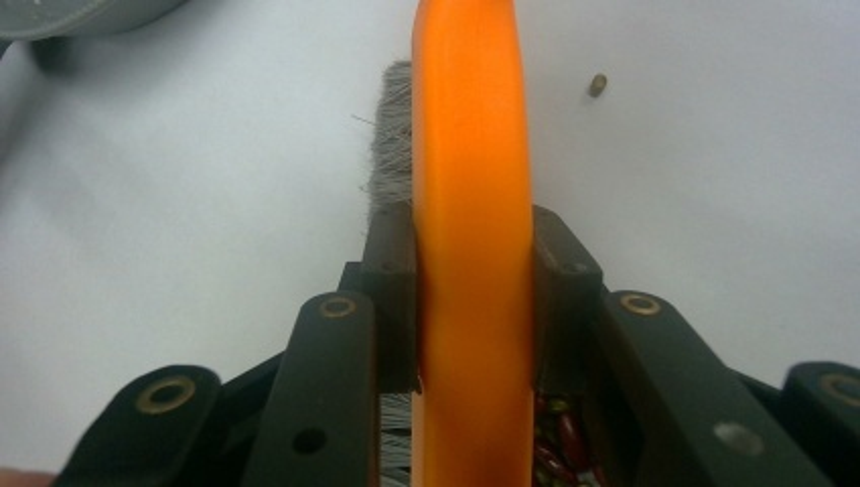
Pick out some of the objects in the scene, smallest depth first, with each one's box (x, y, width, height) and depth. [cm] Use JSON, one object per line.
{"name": "red bean", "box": [558, 412, 32, 59], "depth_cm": 11.8}
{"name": "red bean", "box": [533, 440, 45, 45], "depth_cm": 12.1}
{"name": "brown bean", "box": [588, 73, 20, 24], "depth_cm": 13.0}

